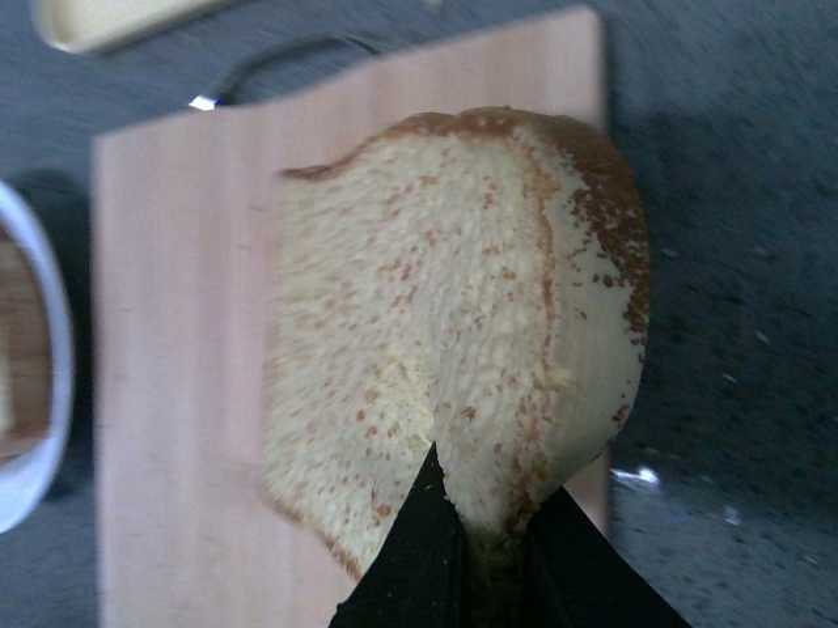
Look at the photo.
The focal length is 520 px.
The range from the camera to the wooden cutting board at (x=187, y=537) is 23.6cm.
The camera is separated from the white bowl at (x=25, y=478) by 25.1cm.
